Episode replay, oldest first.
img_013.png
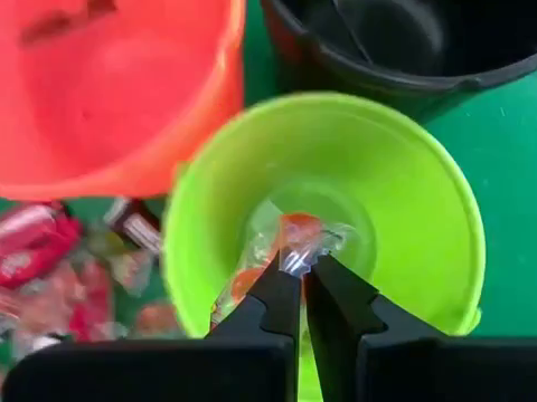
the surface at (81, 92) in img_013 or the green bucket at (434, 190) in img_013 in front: the green bucket at (434, 190) in img_013
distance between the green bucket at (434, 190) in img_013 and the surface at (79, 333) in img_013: 0.257 meters
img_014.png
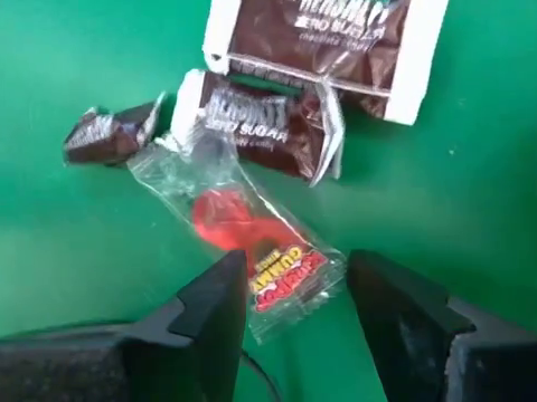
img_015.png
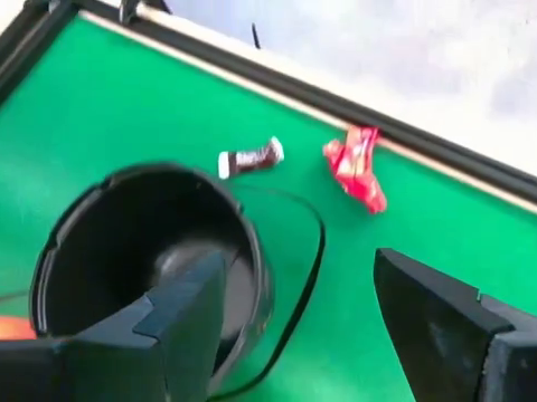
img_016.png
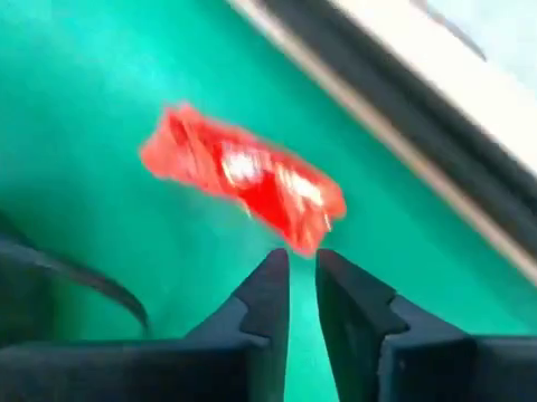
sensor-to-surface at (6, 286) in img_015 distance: 0.428 meters
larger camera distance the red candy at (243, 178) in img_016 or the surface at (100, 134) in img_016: the surface at (100, 134) in img_016
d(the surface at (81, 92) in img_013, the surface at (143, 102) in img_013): 0.049 meters
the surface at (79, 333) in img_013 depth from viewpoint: 0.262 meters
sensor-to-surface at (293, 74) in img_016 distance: 0.165 meters
